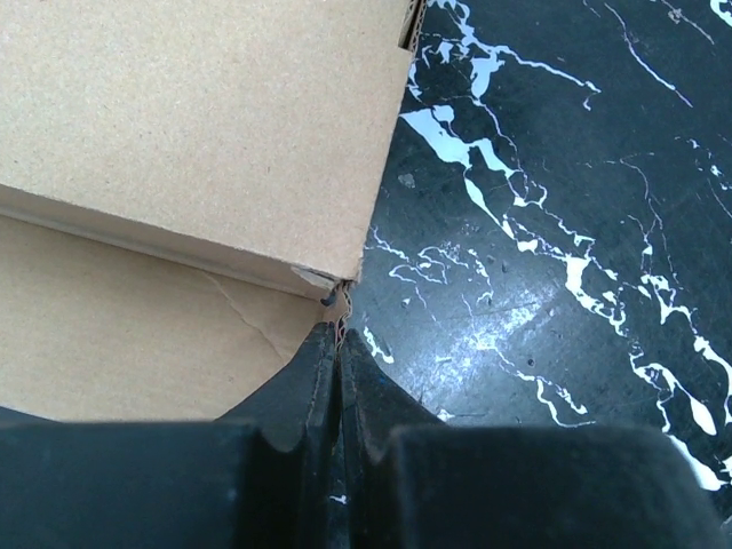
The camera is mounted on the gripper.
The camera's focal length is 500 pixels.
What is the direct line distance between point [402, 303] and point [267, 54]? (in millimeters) Looks like 97 mm.
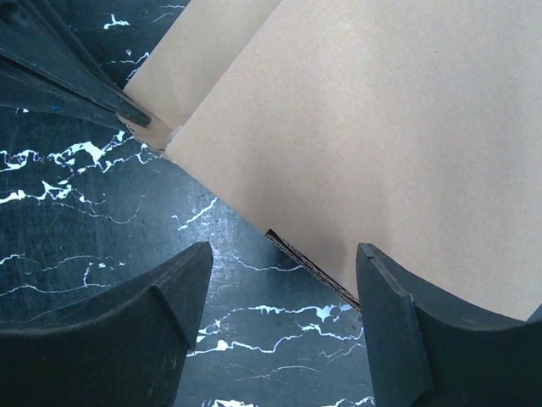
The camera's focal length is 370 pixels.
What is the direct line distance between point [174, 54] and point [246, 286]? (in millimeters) Looks like 150 mm.
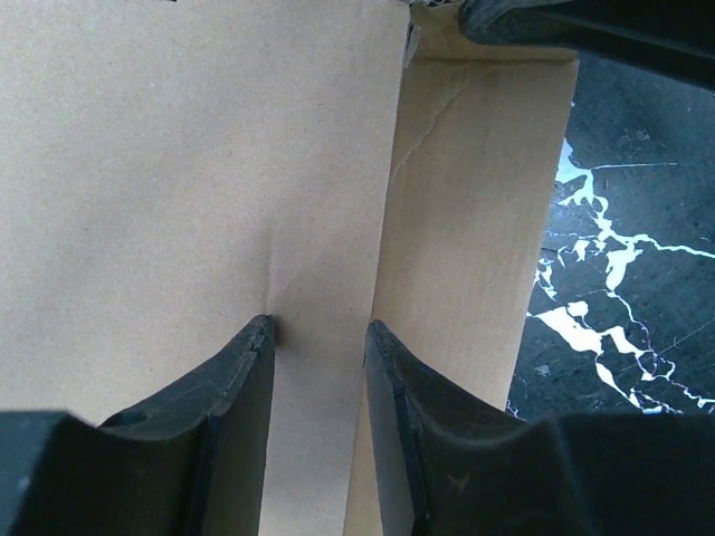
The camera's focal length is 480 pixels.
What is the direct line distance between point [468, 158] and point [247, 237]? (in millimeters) Looks like 89 mm.
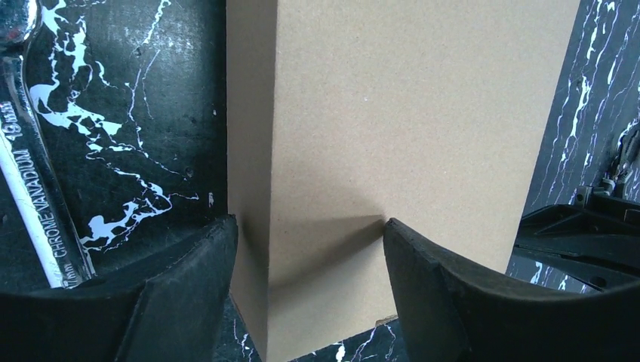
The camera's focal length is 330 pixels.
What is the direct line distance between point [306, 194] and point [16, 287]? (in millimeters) Looks like 130 mm.
